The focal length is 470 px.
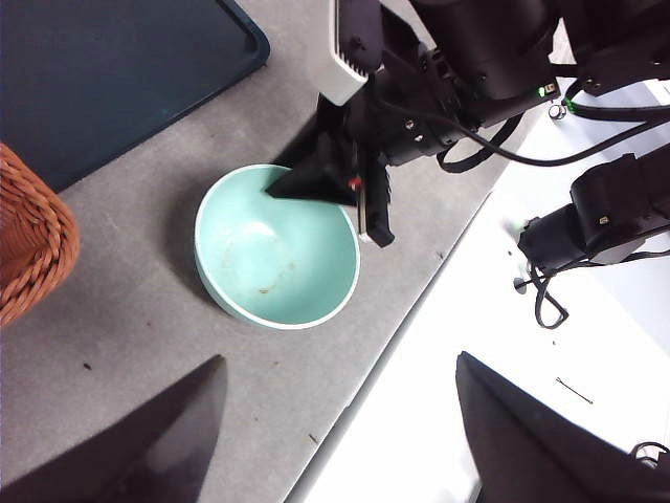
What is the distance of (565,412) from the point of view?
48.1 cm

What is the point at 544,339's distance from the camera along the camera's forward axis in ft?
1.653

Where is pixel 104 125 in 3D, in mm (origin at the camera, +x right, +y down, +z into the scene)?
(-172, -92, 345)

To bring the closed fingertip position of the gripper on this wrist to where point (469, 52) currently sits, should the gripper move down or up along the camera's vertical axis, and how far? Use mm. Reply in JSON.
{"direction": "up", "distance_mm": 133}

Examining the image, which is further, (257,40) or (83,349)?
(257,40)

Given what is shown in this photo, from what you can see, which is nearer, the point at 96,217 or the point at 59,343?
the point at 59,343

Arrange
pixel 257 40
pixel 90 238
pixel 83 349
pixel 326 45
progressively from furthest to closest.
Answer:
pixel 257 40
pixel 90 238
pixel 83 349
pixel 326 45

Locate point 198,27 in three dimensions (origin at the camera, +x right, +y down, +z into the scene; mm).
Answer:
(-127, -197, 419)

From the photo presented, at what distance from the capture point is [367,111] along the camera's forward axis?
1.020 feet

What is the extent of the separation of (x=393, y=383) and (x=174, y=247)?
204mm

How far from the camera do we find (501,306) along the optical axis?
0.490 m

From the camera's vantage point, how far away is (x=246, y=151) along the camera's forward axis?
40.3 cm

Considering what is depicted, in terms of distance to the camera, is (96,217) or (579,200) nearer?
(96,217)

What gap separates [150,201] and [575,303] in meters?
0.467

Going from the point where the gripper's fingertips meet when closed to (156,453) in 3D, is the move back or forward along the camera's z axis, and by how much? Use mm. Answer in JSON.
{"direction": "back", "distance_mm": 38}

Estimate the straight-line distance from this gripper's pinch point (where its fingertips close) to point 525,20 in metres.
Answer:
0.199

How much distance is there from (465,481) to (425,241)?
0.704ft

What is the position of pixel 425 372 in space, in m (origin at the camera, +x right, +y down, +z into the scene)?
(0.072, 0.105, 0.414)

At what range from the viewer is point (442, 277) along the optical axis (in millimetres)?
463

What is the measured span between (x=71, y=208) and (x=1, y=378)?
113mm

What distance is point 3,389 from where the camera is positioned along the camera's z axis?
0.267 meters

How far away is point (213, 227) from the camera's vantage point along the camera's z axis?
0.339 m

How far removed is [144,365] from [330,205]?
17.1 cm

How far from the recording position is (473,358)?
11.5 cm

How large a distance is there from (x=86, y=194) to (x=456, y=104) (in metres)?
0.251

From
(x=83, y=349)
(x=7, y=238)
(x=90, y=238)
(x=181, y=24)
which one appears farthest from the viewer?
(x=181, y=24)

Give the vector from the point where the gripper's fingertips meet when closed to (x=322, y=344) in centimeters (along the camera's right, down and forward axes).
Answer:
(-1.7, 4.4, 25.4)
